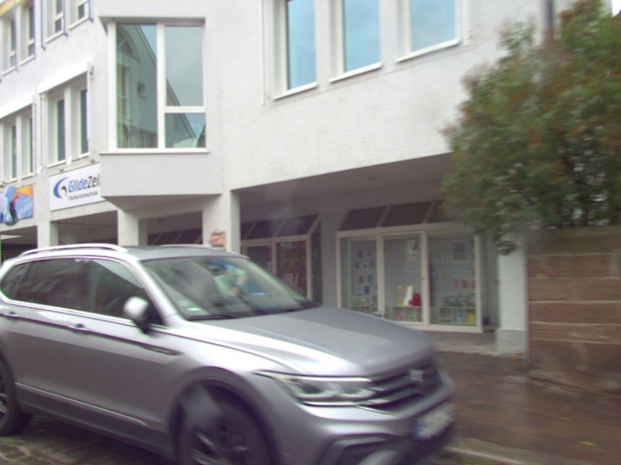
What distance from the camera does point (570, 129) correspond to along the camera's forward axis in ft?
17.8

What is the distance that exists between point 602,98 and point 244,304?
12.4 feet

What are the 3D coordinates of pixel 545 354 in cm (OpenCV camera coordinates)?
(248, 128, 611)

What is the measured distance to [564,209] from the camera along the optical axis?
6.03 meters

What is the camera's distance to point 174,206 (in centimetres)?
1187

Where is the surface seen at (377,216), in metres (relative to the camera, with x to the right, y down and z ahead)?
(1.40, -0.32, 12.06)

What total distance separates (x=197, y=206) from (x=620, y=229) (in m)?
7.83

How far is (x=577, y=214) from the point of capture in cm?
651

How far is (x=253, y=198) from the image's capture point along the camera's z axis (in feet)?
39.1

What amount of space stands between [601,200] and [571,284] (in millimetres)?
960

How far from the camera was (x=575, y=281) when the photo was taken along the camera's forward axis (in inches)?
236

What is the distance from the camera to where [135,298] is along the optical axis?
3429 mm

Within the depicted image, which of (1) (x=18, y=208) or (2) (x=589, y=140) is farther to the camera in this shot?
(1) (x=18, y=208)

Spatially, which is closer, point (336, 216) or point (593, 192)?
point (593, 192)

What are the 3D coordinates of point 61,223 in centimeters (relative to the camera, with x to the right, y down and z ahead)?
(-710, -26, 1502)

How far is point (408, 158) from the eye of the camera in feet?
28.6

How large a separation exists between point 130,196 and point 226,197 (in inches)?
75.1

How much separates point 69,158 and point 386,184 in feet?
29.3

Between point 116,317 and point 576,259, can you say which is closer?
point 116,317

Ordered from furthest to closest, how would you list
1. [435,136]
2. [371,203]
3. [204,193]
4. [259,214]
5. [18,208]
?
[18,208]
[259,214]
[371,203]
[204,193]
[435,136]

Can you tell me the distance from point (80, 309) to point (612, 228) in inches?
247

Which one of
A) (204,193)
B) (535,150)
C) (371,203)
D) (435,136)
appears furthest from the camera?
(371,203)

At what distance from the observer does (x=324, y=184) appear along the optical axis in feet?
35.2
